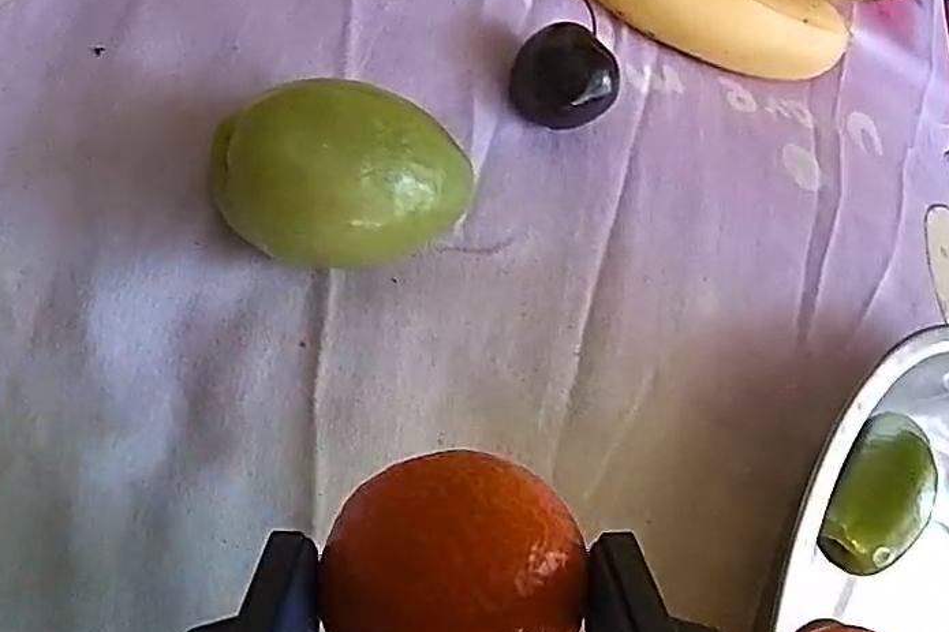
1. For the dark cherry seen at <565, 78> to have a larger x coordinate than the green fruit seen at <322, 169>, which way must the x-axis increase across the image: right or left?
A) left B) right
B) right
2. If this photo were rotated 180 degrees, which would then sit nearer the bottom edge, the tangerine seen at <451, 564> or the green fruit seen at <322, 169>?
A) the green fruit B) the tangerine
A) the green fruit
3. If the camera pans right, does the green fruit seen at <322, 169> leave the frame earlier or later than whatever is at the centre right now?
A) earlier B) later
A) earlier
